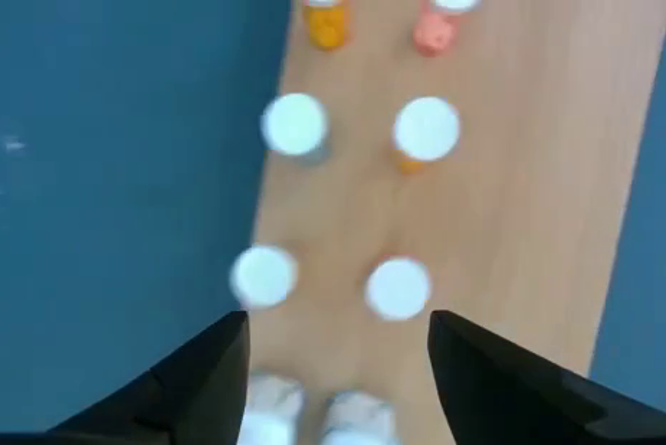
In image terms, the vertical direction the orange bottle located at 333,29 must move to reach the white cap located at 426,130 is down.
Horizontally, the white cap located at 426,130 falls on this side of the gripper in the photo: right
